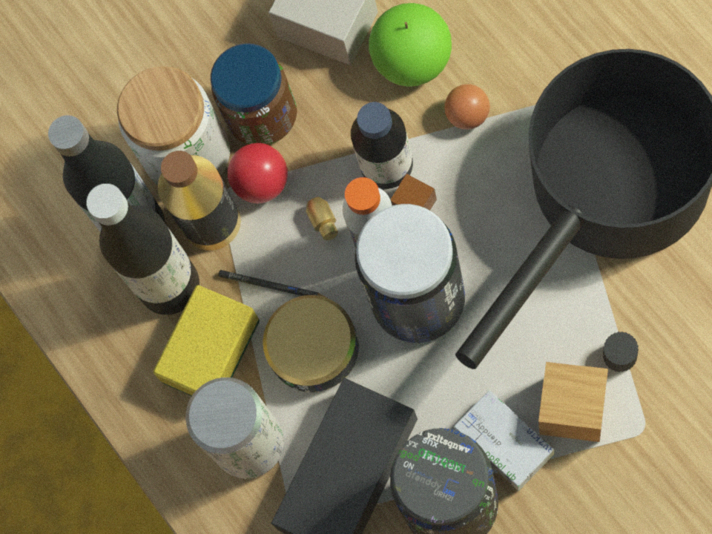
[request] How far back from the lens is the can at pixel (311, 343)? Round it.
[reply] 1.5 m
[request] Depth reading at the box at pixel (345, 463)? Round it.
[reply] 1.5 m
[request] I want to know how far the pencil at pixel (267, 284) is from the box at pixel (345, 463). Round it.
[reply] 0.2 m
[request] How much distance separates the camera from the plug at pixel (322, 218)? Round it.
[reply] 1.5 m
